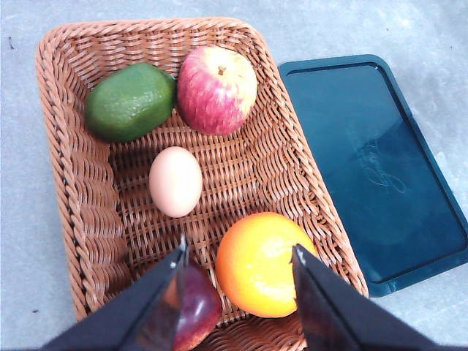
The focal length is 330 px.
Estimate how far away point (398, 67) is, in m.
0.452
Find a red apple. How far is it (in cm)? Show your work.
Position in the image: (216, 89)
Edge pixels: (202, 132), (229, 50)
Size in the image = √((229 - 202)² + (132 - 50)²) = 86 px
Real size ≈ 7.6 cm
Distance = focal length × real size / size in the image = 330 × 7.6 / 86 = 29.2 cm
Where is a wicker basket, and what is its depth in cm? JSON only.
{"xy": [70, 183], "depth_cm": 22.7}
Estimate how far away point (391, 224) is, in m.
0.354
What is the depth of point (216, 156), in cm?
32.4
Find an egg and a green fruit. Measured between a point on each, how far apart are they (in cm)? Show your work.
Egg: pixel (175, 181), depth ≈ 26.1 cm
Green fruit: pixel (130, 100), depth ≈ 26.4 cm
Gap in the image plane ≈ 7.4 cm
Depth gap = 26.4 - 26.1 = 0.3 cm
Distance = √(gap in the image plane² + depth gap²) = √(7.4² + 0.3²) = 7.4 cm
